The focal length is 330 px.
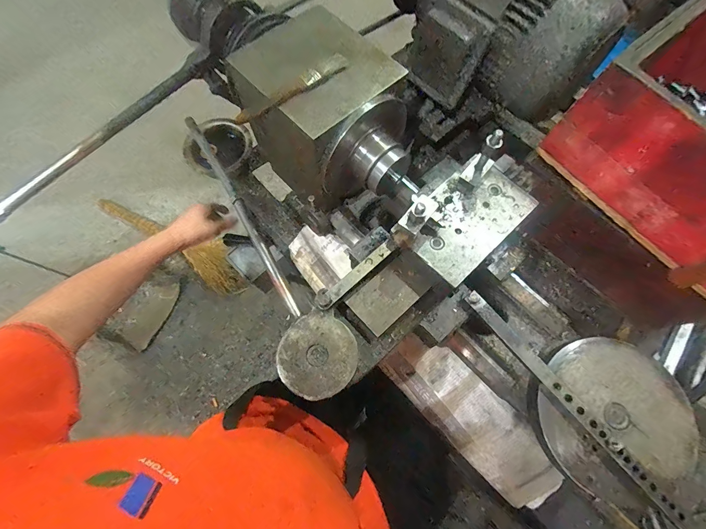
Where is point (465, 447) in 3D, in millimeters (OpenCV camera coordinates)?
(177, 289, 523)

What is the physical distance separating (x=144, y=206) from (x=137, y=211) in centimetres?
3.9

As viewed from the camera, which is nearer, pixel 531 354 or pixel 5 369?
pixel 5 369

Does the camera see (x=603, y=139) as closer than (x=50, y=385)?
No

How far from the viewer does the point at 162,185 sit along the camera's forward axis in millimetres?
1532

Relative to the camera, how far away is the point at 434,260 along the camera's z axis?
42.6cm

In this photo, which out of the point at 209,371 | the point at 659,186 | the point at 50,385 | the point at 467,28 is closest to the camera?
the point at 50,385

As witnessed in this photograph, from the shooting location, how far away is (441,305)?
0.459m

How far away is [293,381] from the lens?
1.318 ft

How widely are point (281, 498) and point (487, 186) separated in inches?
17.12

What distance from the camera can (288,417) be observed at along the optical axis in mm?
528

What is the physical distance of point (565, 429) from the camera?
40.9 cm

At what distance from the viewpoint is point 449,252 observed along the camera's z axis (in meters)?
0.430

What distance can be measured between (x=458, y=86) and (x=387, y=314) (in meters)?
0.410

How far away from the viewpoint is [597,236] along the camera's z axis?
1.849 ft

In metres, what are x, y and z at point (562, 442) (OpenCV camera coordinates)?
(0.255, 0.217, 0.405)

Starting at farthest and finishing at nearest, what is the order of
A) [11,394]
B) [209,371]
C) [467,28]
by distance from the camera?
[209,371]
[467,28]
[11,394]

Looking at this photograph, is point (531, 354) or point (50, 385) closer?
point (50, 385)

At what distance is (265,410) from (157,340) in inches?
38.77

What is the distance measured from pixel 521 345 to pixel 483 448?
19.7 centimetres

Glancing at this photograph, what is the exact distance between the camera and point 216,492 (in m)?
0.245

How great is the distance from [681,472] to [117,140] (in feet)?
5.803

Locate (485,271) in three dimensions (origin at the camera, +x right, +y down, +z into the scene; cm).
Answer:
(19.3, 1.0, 48.3)
